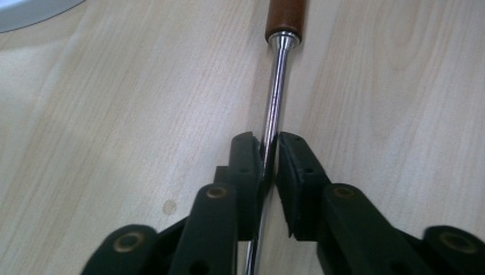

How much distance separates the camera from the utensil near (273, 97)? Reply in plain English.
I'd estimate 99 millimetres.
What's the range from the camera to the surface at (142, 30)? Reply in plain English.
124 millimetres.
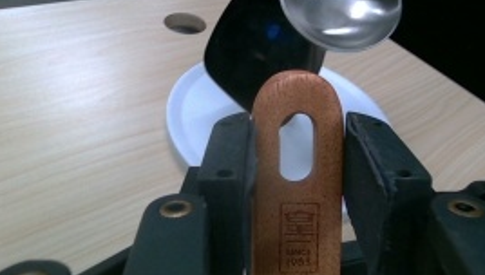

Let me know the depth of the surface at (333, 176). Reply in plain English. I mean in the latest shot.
I'd say 91 millimetres.
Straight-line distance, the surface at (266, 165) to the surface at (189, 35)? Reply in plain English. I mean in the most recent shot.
I'd say 368 millimetres.
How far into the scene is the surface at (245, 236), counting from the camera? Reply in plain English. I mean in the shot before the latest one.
It's roughly 70 millimetres from the lens.
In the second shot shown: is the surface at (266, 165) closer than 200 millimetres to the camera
yes
